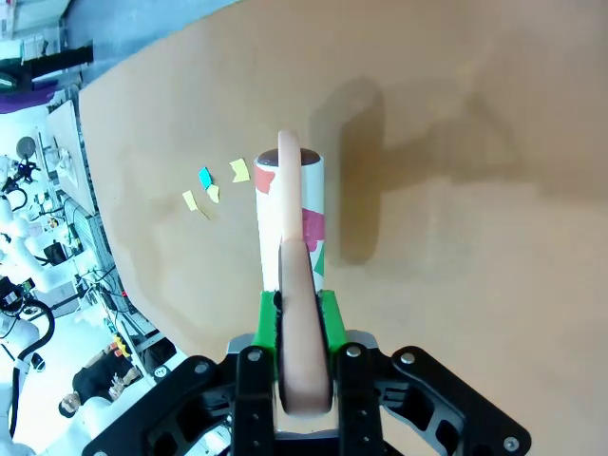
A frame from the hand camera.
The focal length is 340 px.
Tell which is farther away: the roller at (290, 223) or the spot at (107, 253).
the spot at (107, 253)
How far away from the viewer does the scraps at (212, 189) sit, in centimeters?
about 36.9 centimeters
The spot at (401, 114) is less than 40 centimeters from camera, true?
yes
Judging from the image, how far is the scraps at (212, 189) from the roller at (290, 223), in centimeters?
about 22.4 centimeters
